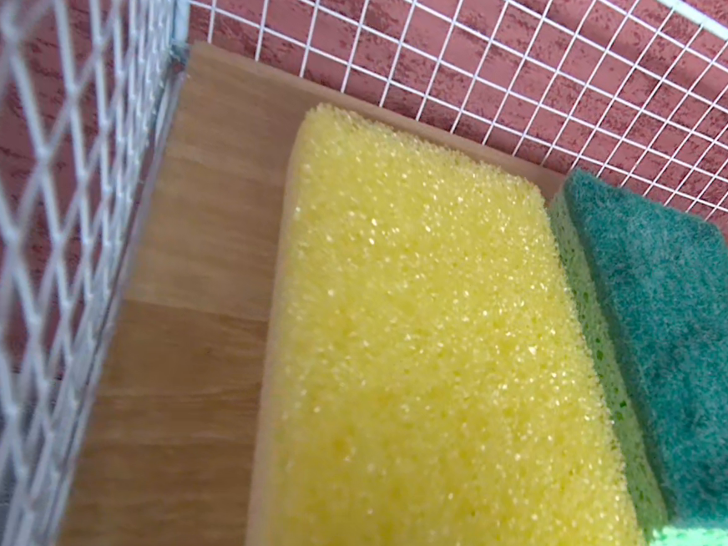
Between the point at [164, 531] and the point at [343, 199], the nearer to the camera turns out to be the point at [164, 531].
The z-distance from the camera to the point at [250, 250] is 0.143 m.
In this image, the depth of the point at [437, 84] is roughly 0.351 m.
From where the picture was taken, the point at [246, 334] is about 0.127 m away.
Between the point at [164, 531] and the point at [437, 84], the distance is 0.301 m.
